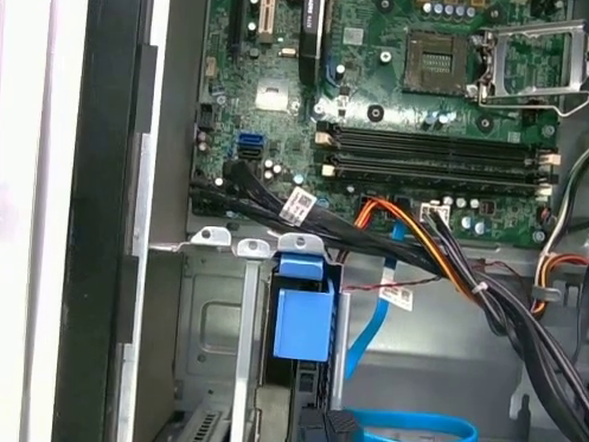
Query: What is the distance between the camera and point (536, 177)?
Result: 30.7 cm
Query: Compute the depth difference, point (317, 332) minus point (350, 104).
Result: -14.8 cm
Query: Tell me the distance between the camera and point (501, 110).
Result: 32.4 cm
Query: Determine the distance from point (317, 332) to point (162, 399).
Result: 16.0 cm
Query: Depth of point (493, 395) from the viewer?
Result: 32.9 cm
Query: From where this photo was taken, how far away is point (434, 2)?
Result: 32.8 cm
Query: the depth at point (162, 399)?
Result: 28.9 cm
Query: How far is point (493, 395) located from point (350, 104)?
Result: 22.9 cm
